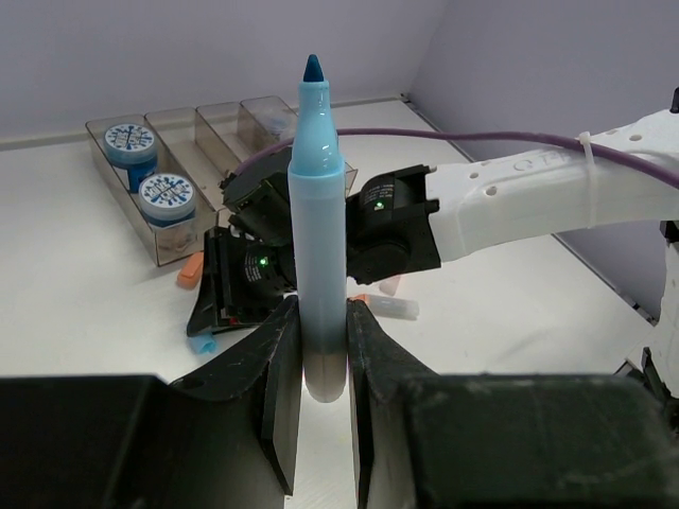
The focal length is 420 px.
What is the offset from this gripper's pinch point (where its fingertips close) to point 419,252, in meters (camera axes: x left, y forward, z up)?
(-0.064, 0.164, 0.022)

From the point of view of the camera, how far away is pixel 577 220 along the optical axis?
287 mm

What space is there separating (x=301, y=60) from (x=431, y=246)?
61.8 centimetres

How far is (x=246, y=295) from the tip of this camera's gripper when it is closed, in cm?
26.0

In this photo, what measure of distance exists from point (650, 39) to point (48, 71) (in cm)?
88.4

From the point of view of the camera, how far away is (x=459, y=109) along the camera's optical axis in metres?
0.937

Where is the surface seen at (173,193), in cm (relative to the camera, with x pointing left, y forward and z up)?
(20.2, 49.3, 8.0)

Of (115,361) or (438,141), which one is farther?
(438,141)

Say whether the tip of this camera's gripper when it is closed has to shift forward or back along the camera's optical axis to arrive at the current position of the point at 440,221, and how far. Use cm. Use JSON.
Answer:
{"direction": "forward", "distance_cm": 14.5}

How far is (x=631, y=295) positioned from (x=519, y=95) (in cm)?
43.8

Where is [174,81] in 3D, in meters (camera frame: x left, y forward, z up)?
(0.272, 0.667, 0.291)

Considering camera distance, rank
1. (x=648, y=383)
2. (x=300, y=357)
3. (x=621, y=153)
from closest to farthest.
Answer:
(x=300, y=357) → (x=621, y=153) → (x=648, y=383)

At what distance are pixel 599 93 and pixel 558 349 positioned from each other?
1.483 ft

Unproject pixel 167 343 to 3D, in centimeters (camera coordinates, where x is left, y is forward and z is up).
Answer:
(19.0, 44.7, -8.9)

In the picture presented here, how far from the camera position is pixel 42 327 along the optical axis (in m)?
0.422

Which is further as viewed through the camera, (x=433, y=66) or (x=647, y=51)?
(x=433, y=66)

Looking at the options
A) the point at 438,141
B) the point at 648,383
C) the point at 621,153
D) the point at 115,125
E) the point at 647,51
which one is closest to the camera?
the point at 621,153

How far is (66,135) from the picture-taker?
61.2 cm

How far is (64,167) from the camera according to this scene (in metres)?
0.565

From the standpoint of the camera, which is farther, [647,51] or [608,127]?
[608,127]

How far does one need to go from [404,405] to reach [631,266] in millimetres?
886

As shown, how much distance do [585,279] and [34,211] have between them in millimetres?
842

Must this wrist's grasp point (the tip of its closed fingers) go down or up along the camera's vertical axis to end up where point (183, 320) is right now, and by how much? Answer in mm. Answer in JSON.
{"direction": "down", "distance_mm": 52}

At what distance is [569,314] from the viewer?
0.656 metres

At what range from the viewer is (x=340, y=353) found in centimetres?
9.2

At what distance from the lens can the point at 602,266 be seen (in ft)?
2.594

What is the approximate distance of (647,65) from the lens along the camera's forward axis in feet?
2.131
